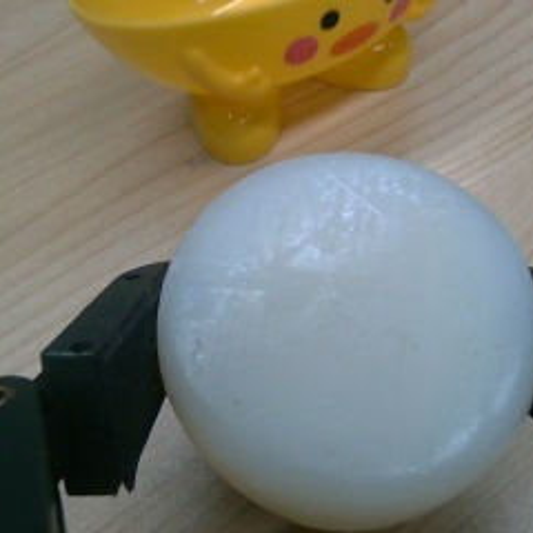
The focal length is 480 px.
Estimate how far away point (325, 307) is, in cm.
7.5
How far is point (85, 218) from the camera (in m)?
0.157
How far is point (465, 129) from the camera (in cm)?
17.0
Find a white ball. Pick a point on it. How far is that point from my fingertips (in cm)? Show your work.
Where the fingertips would meet: at (332, 298), depth: about 11.4 cm
White ball: at (347, 327), depth: about 7.4 cm
Forward = object depth - fingertip depth = 7.4 - 11.4 = -4.0 cm
Right of the fingertips: about -0.1 cm
Down from the fingertips: about 0.2 cm
Straight-line distance = sqrt(forward^2 + right^2 + down^2) = sqrt((-4.0)^2 + (-0.1)^2 + 0.2^2) = 4.0 cm
